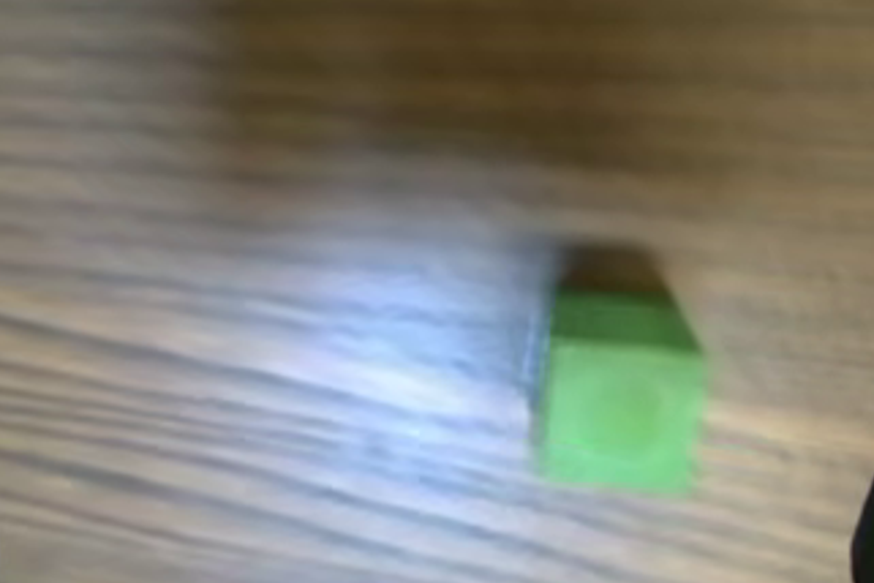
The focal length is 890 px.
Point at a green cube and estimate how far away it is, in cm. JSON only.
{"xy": [619, 390], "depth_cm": 15.4}
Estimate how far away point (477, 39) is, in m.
0.169
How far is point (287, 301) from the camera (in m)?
0.182
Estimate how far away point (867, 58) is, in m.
0.163
